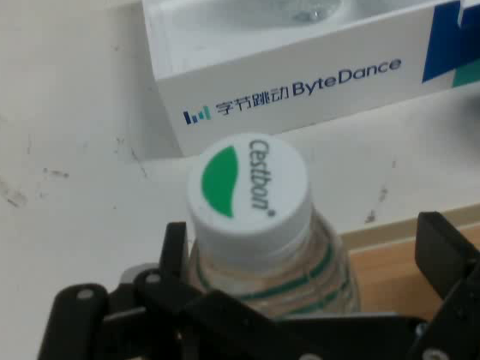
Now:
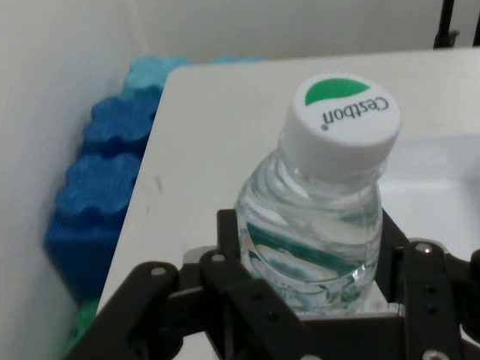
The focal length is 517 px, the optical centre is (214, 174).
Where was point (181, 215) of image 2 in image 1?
out of view
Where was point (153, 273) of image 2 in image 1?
on the gripper
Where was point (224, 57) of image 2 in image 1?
out of view
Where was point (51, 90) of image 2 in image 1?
out of view
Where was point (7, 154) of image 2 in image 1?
out of view
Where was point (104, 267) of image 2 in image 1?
out of view
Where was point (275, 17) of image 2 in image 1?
out of view
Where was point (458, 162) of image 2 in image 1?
out of view
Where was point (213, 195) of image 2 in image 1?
[19, 39]
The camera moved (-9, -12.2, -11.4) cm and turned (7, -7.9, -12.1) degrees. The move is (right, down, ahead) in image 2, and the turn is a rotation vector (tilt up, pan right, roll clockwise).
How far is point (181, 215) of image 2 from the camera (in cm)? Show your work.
Same point in image 1: out of view, so can't triangulate
Depth: about 62.7 cm
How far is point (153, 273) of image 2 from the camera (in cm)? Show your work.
Same point in image 1: it moves with the camera, so can't triangulate
Depth: about 14.1 cm
